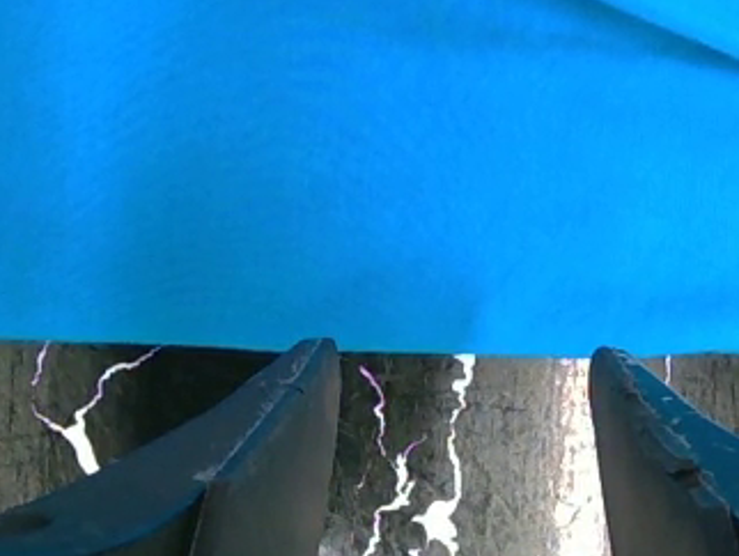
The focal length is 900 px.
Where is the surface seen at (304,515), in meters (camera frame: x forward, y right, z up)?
(0.125, -0.009, -0.032)

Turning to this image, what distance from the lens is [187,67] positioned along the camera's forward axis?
0.177 meters

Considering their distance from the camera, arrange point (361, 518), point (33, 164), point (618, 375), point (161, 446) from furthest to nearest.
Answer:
point (361, 518) > point (33, 164) > point (618, 375) > point (161, 446)

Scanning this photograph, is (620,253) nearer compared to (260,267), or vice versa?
(260,267)

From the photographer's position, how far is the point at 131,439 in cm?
17.7

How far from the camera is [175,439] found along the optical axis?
103mm

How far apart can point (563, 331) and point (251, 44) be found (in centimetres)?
9.1

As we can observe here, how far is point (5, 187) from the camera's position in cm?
16.7

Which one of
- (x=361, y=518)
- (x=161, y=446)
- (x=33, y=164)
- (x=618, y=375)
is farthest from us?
(x=361, y=518)

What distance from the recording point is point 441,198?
192mm

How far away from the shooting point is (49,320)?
0.170 metres

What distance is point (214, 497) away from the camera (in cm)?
8.6

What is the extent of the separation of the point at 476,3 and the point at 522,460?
102 mm

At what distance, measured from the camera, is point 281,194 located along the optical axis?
0.182 meters

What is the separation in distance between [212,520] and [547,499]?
0.134 meters

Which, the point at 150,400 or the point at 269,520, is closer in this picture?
the point at 269,520

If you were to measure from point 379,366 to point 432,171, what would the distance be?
0.043 m

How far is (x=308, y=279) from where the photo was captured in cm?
18.3

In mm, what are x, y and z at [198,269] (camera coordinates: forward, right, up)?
(177, -32, 2)

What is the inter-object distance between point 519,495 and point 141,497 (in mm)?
130

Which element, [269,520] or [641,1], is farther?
[641,1]

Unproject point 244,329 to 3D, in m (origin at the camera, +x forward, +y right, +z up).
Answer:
(0.180, -0.024, -0.010)

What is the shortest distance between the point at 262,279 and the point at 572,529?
0.092 metres
